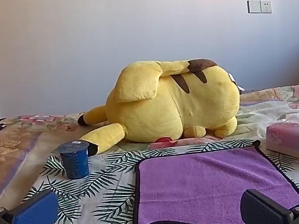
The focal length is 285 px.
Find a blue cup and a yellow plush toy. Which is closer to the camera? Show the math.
Blue cup: pixel (75, 161), depth ≈ 55.0 cm
Yellow plush toy: pixel (176, 102), depth ≈ 76.1 cm
Depths: 55.0 < 76.1
Closer to the camera: blue cup
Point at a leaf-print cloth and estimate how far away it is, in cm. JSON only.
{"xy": [95, 186], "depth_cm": 53.0}
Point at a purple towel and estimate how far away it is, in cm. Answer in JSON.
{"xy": [210, 186], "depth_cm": 48.8}
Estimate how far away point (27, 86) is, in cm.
174.8
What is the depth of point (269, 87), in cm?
177.3
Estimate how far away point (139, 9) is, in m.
1.615
